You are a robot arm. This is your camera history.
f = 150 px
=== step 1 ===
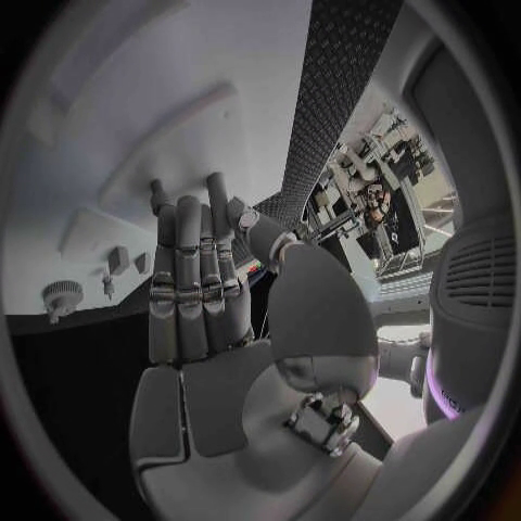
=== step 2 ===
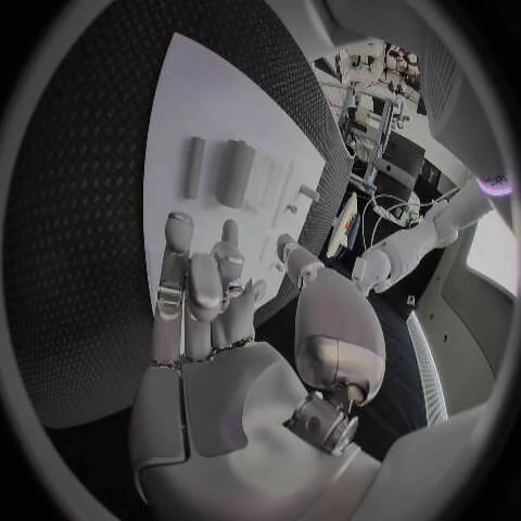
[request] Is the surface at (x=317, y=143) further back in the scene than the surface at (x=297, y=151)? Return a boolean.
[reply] true
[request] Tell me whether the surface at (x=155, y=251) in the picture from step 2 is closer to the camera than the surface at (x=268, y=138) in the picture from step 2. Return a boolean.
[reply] true
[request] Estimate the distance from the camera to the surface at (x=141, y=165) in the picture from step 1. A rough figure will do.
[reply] about 67 mm
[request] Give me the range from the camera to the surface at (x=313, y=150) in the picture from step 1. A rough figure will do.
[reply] about 165 mm
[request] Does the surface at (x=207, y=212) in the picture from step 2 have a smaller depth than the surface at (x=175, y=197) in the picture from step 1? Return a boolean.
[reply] false
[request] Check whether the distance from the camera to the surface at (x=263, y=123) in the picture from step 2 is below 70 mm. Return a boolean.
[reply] false
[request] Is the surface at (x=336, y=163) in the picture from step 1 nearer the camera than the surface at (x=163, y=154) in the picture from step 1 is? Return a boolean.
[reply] false
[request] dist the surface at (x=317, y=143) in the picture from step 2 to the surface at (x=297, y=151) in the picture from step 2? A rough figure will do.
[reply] about 92 mm
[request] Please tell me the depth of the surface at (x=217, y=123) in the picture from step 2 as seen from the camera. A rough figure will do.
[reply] about 126 mm
